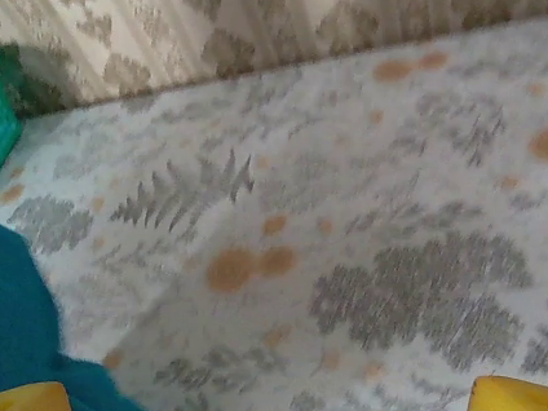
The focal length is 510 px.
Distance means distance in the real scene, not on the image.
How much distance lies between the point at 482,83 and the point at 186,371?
36.3 centimetres

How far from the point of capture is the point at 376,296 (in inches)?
14.44

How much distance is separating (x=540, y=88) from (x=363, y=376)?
298 mm

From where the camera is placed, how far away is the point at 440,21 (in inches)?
20.93

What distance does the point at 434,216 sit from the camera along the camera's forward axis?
1.295ft

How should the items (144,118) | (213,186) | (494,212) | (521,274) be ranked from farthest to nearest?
(144,118)
(213,186)
(494,212)
(521,274)

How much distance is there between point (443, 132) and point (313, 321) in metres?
0.206

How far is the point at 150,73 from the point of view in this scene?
24.87 inches

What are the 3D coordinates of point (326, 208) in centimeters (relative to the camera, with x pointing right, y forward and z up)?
(4.4, 43.3, -0.3)

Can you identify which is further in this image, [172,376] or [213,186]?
[213,186]

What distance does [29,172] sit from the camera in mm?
614

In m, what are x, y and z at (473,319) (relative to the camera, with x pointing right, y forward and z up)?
(0.132, 0.334, -0.076)

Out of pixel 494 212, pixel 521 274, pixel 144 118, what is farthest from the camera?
pixel 144 118

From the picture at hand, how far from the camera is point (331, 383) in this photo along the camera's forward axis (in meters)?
0.337

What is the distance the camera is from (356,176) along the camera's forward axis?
1.463ft

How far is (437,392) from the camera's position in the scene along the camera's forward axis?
31.3cm

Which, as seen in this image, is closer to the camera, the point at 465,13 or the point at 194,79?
the point at 465,13

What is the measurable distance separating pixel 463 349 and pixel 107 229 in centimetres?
34.6

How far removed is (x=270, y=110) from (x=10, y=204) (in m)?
0.325

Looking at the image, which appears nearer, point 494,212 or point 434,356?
point 434,356

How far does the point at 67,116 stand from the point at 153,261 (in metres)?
0.318

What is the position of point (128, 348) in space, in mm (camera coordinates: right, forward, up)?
(-118, 404, -116)

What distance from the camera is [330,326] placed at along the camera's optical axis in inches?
14.29
